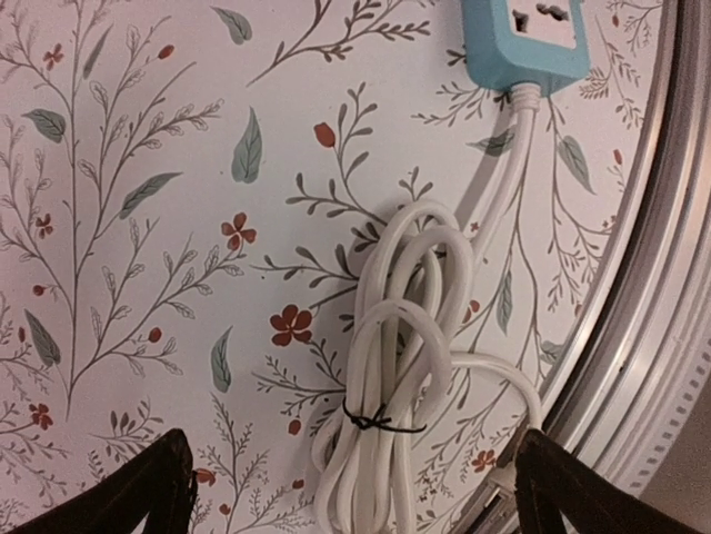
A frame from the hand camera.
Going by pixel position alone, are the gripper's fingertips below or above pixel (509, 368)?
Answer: below
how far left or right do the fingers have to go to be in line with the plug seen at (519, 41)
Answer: 6.6 cm to the right
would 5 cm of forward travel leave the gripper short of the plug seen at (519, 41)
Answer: yes
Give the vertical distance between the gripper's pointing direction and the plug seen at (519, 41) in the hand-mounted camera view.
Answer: 11.4 cm up
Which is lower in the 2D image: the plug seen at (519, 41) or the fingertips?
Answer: the fingertips
